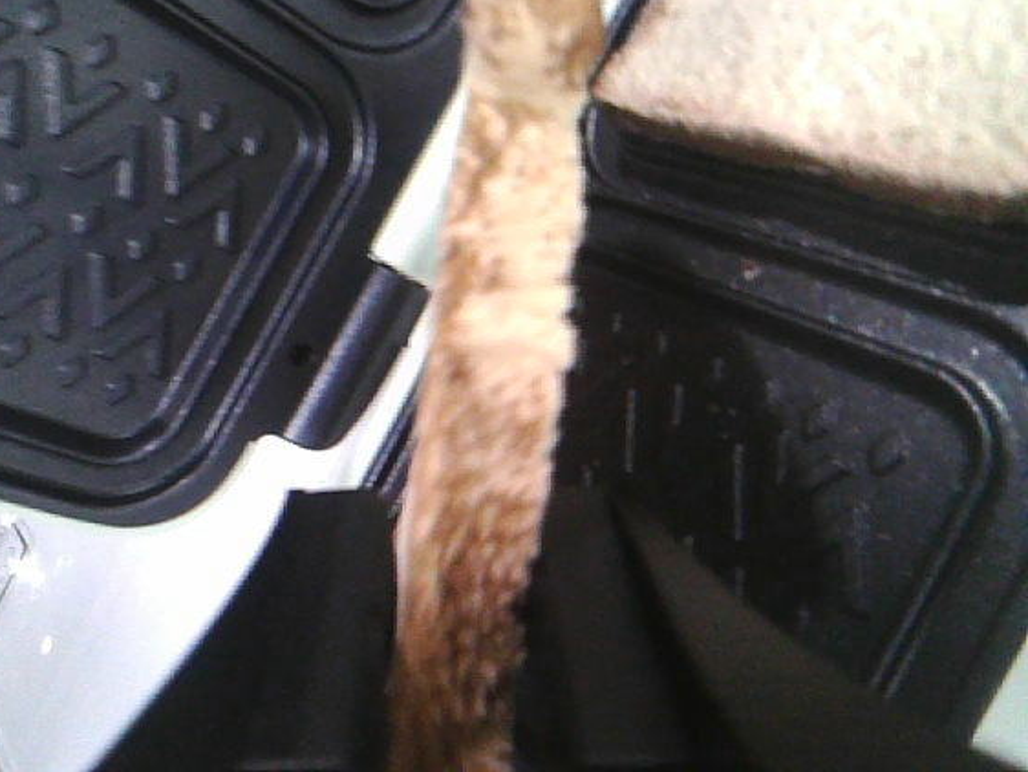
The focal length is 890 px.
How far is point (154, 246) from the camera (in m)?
0.209
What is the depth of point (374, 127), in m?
0.226
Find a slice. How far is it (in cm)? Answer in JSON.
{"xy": [491, 353], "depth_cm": 9.5}
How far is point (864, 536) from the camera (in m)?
0.133
